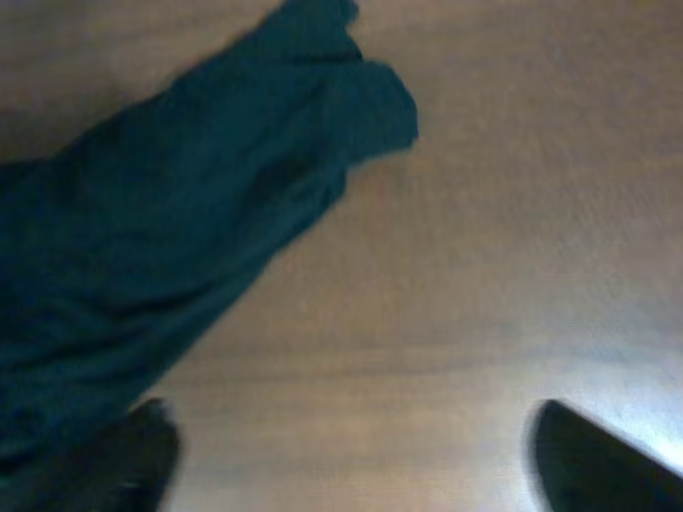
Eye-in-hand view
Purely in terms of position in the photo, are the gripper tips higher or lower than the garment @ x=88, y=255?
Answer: lower
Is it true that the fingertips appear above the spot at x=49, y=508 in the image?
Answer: yes
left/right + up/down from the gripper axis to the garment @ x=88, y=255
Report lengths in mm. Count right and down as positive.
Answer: [-213, 83]
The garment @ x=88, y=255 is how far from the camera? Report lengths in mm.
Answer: 370
